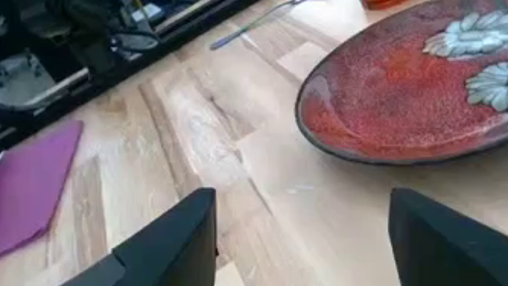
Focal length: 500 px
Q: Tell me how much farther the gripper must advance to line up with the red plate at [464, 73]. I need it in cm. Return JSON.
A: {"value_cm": 25.4}
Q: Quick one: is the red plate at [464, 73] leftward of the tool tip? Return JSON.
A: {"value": false}
